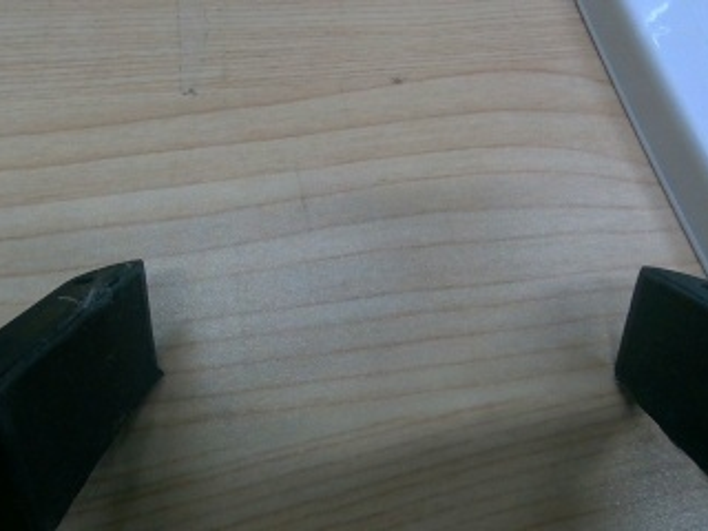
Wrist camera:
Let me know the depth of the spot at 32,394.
Approximately 5.7 centimetres.
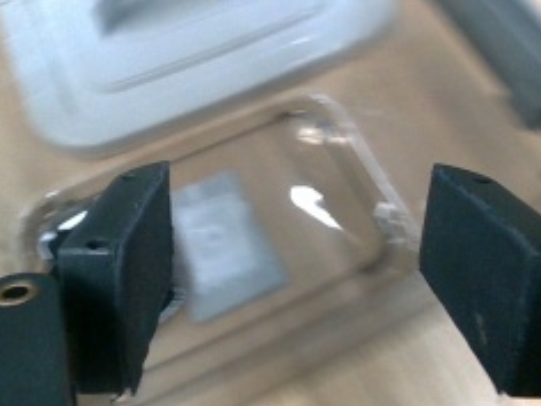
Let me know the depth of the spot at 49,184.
Approximately 27.5 centimetres.
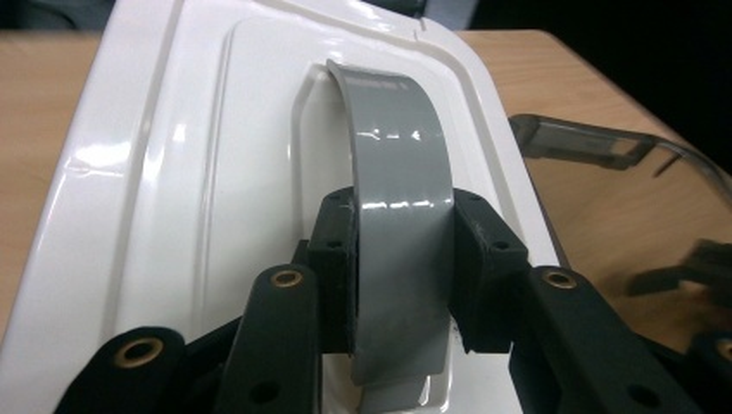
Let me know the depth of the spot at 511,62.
Approximately 56.2 centimetres.
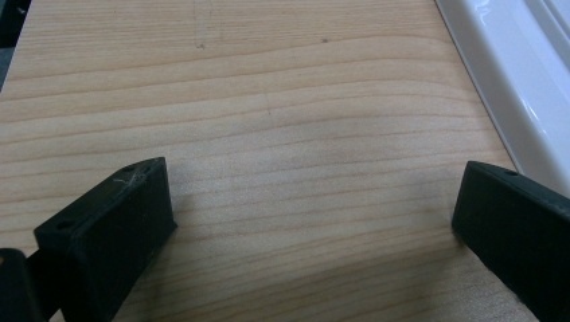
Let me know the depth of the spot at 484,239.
Approximately 7.5 centimetres.
